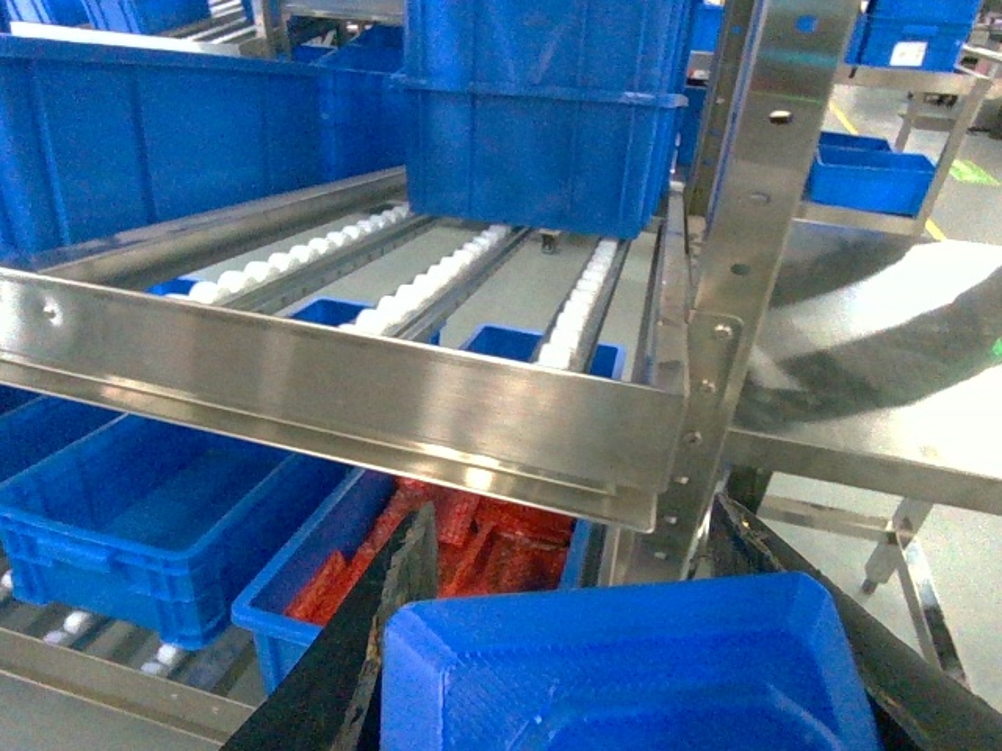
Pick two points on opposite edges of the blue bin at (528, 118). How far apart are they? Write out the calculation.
Real span: about 32.1 cm
Edges: (417, 118), (674, 118)
Span in pixels = 674 - 417 = 257 px
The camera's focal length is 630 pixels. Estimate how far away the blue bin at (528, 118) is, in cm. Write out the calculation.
Distance from the camera = focal length * real span / span in pixels = 630 * 32.1 / 257 = 78.7 cm
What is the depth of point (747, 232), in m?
0.420
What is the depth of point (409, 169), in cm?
84.1
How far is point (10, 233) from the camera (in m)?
0.502
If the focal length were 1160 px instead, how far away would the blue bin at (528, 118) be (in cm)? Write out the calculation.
Distance from the camera = focal length * real span / span in pixels = 1160 * 32.1 / 257 = 144.9 cm
